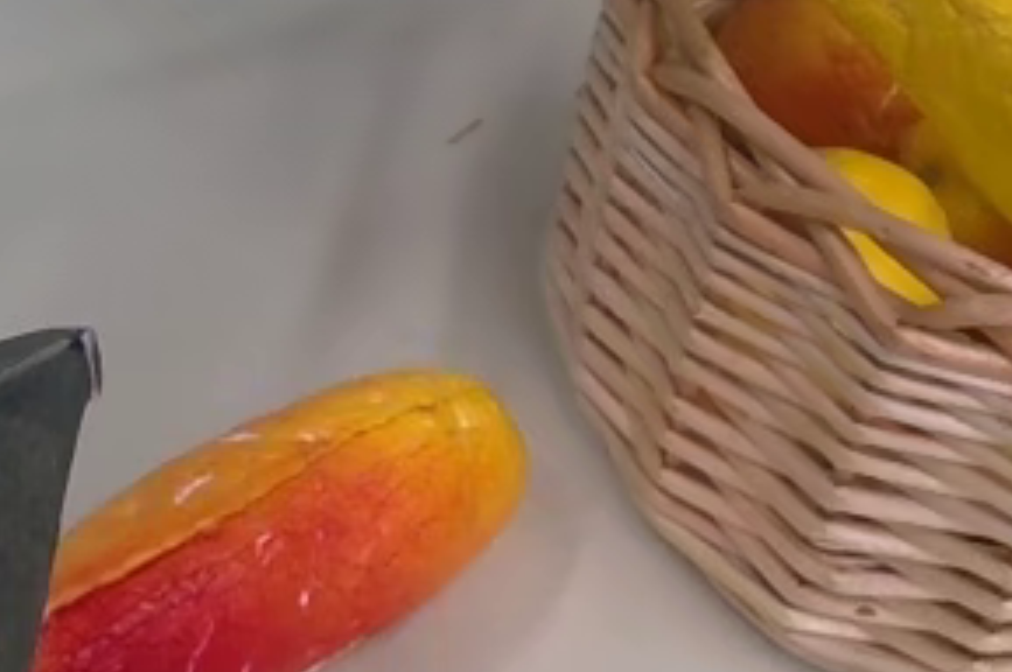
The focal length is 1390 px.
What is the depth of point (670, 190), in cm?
26.1
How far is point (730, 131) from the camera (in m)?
0.243
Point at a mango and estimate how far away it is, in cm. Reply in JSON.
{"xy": [267, 551], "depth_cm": 22.7}
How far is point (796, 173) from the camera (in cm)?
23.0
